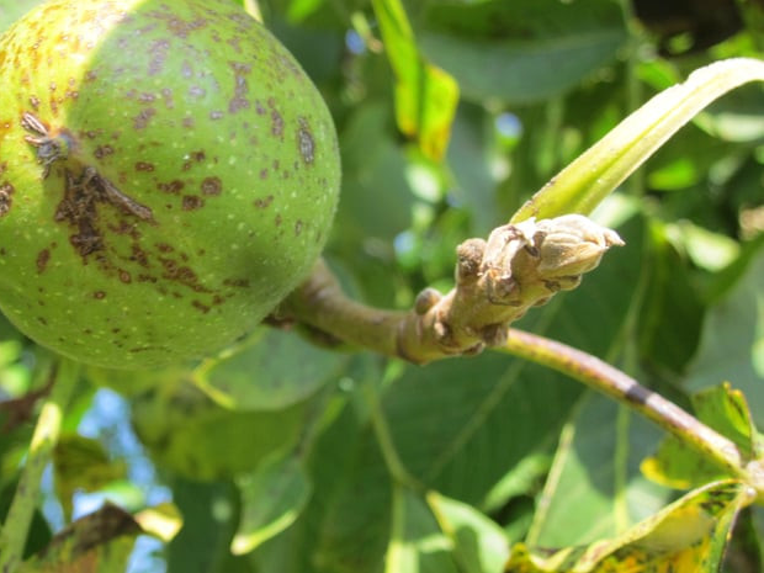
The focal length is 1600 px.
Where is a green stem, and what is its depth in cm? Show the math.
Pixel: (630, 396)
Edges: (512, 329), (758, 479)
Apparent size = sqrt((758 - 512)^2 + (479 - 329)^2) = 288 px
Physical size ≈ 3.9 cm
Depth = focal length * physical size / apparent size = 1600 * 3.9 / 288 = 21.7 cm
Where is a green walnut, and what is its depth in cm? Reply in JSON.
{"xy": [142, 171], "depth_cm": 19.5}
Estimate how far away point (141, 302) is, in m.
0.202
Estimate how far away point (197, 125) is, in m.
0.197
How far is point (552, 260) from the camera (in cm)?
18.2
